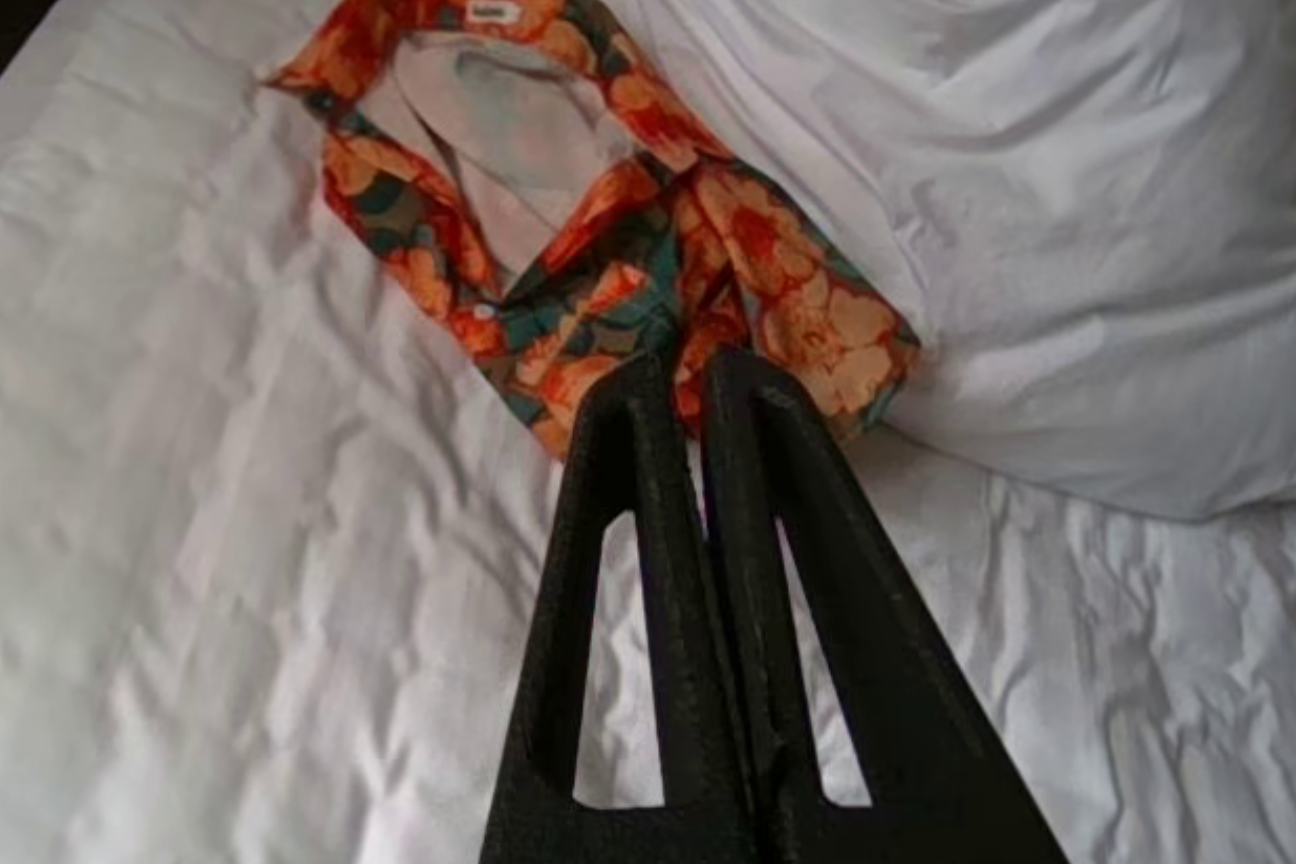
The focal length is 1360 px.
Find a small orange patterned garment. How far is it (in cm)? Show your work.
Location: (533, 185)
Opposite edges: (462, 344), (698, 121)
Size in pixels = √((698 − 462)² + (344 − 121)²) = 325 px
Actual size ≈ 20.8 cm
Depth = focal length × actual size ÷ size in pixels = 1360 × 20.8 ÷ 325 = 87.0 cm
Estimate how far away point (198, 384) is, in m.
0.77
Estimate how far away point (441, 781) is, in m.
0.69
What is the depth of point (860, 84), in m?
0.86
